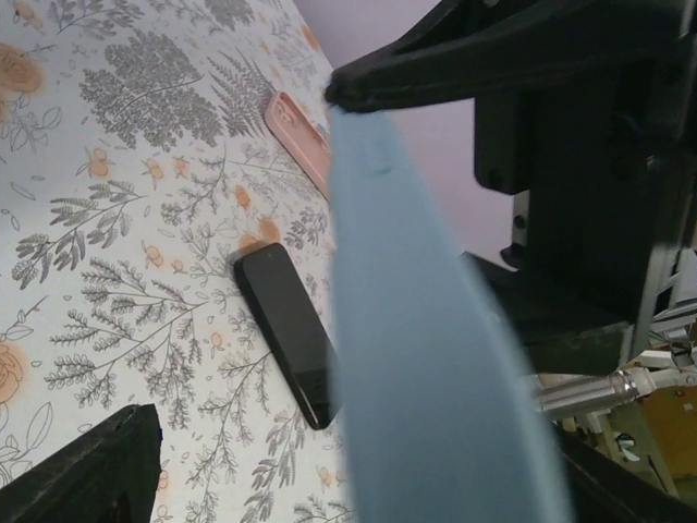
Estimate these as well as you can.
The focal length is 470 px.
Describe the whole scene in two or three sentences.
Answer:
A pale surface printed with grey leafy sprigs and orange flowers holds a black smartphone and a pink phone case. Black gripper parts reach in from the edges, and a blurry light-blue object fills much of the foreground. A plain pale lilac surface and some cluttered equipment are visible on the right.
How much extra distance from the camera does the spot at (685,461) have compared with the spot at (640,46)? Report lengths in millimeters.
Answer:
around 5255 mm
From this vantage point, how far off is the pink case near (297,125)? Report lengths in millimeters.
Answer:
around 560 mm
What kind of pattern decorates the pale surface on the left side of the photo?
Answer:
Leafy plants and flowers
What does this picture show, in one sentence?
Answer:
It shows a close-up view from a gripper, with a blurry light-blue object in front of a botanical-print surface where a black phone and a pink case lie.
